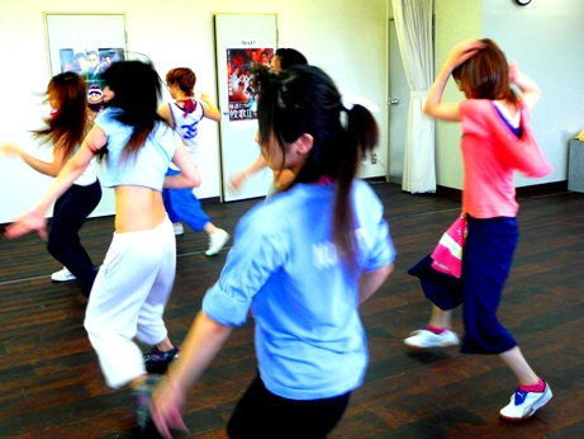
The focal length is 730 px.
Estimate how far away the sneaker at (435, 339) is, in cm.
362.7
